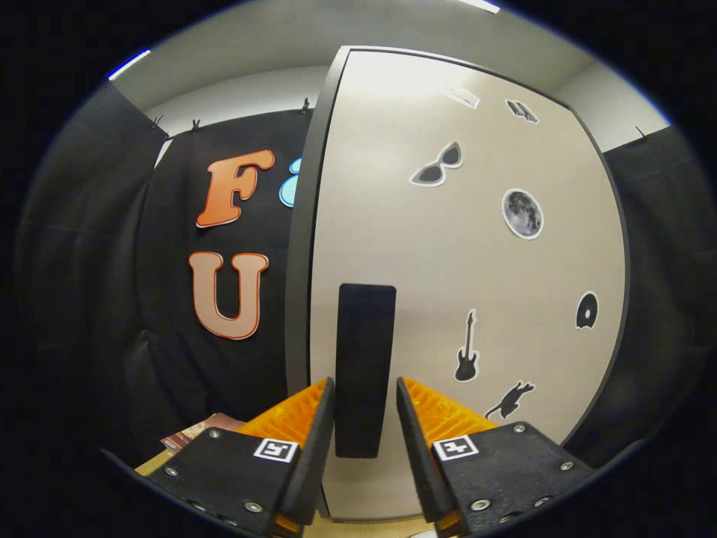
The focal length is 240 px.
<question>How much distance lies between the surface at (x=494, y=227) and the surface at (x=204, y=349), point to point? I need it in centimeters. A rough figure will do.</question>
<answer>It comes to 85 cm.</answer>
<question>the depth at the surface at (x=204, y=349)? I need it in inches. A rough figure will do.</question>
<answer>Estimated at 25 in.</answer>
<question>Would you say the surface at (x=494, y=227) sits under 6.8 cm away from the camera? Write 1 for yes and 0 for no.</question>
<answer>0</answer>
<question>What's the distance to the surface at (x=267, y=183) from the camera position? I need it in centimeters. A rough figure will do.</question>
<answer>Around 68 cm.</answer>
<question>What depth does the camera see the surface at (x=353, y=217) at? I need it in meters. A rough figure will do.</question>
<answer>That's 0.16 m.</answer>
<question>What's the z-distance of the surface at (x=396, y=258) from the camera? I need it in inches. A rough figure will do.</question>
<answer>6 in from the camera.</answer>
